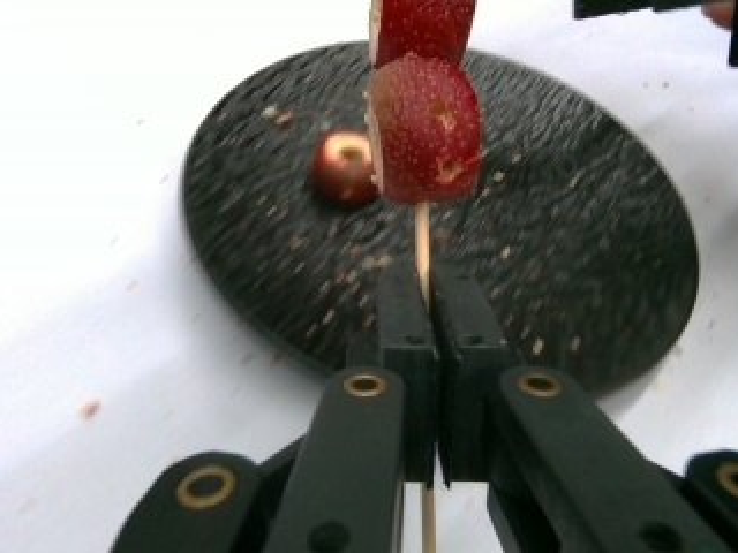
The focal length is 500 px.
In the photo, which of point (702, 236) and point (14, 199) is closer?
point (14, 199)

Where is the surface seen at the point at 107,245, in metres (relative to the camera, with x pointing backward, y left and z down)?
(-0.195, 0.102, -0.012)

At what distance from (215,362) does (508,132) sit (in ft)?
0.581

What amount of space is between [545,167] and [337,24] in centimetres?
16.9

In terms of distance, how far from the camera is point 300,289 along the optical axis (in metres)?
0.174

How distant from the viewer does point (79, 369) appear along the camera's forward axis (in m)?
0.164

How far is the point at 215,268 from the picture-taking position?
16.6cm

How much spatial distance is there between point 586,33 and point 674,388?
270mm

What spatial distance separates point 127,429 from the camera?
0.155 m

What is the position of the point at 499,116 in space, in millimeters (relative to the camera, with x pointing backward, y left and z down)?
(-254, -66, -82)

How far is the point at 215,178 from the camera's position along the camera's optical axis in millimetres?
195

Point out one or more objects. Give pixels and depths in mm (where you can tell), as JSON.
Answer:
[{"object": "white table", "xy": [31, 231], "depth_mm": 195}, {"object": "thin wooden skewer", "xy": [418, 245]}, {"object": "round black plate", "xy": [584, 243], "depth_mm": 209}]

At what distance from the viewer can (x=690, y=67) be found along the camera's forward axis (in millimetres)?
335

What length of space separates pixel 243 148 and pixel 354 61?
0.283ft

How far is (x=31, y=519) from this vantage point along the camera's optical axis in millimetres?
138

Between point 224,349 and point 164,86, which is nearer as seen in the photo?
point 224,349

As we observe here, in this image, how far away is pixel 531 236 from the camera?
211mm

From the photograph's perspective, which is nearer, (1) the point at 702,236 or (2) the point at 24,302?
(2) the point at 24,302
